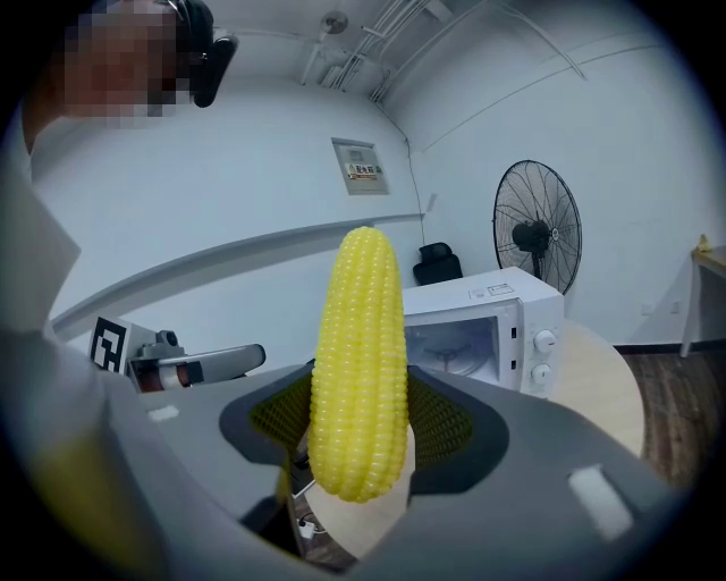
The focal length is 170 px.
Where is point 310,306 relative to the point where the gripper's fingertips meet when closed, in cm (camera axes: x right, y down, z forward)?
(-36.0, 9.5, 103.7)

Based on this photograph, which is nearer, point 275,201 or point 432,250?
point 275,201

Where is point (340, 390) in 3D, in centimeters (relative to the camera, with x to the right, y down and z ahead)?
(-1.0, 4.7, 6.9)

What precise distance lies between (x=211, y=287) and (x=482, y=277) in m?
1.316

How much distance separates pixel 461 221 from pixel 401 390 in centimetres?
173.1

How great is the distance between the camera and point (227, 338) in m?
0.849

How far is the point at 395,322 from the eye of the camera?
0.297ft

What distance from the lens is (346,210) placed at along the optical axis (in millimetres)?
1164

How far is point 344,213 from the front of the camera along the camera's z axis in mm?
1153

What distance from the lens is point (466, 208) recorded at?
4.338 ft

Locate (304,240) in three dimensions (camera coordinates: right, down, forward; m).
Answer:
(-0.415, -0.321, 1.147)

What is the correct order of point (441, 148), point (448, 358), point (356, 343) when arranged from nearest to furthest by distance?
1. point (356, 343)
2. point (448, 358)
3. point (441, 148)

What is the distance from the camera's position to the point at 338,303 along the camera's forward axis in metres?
0.088

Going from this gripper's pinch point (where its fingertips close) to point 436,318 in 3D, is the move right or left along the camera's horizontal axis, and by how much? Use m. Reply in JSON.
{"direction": "right", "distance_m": 0.161}

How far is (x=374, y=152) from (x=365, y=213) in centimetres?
73.4

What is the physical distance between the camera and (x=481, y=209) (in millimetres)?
1221

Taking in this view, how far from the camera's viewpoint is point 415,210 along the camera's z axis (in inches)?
60.96

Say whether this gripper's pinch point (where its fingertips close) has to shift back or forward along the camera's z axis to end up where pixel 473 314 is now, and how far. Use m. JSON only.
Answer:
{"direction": "forward", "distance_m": 0.197}

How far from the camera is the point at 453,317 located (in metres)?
0.325

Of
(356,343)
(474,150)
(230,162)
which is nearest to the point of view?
(356,343)

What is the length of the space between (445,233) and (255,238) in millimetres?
1633

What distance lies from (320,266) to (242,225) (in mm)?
572

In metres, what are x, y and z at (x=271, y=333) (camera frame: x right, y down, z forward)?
(-0.588, 0.304, 0.997)

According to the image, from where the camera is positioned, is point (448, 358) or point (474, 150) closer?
point (448, 358)

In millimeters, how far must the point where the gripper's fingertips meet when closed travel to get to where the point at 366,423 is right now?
44

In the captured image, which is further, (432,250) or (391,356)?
(432,250)

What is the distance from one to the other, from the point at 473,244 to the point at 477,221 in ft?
0.681
